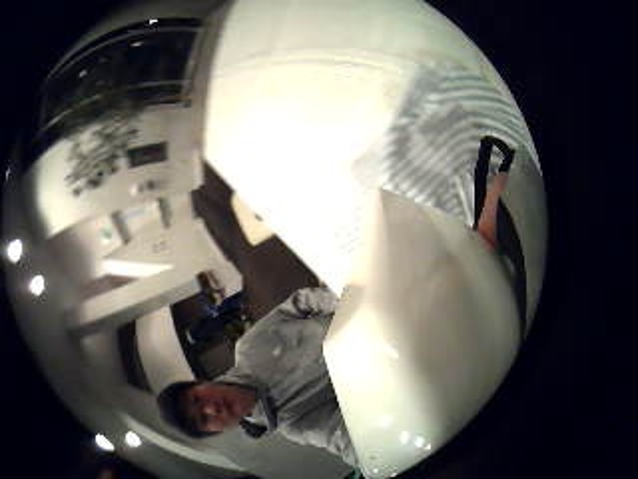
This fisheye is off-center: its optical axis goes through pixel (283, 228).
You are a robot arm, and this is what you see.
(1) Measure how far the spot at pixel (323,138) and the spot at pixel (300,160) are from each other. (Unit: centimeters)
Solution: 6.7 centimeters
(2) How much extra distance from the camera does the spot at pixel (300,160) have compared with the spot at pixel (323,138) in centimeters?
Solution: 5.3 centimeters
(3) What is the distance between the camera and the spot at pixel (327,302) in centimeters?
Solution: 59.0 centimeters
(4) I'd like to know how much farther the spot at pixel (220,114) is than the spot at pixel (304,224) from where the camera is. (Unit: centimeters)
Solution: 12.4 centimeters
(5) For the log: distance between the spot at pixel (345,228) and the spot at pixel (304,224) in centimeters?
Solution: 10.1 centimeters
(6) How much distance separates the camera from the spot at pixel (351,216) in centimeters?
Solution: 24.1 centimeters
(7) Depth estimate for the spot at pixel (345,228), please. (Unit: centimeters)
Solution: 25.7 centimeters
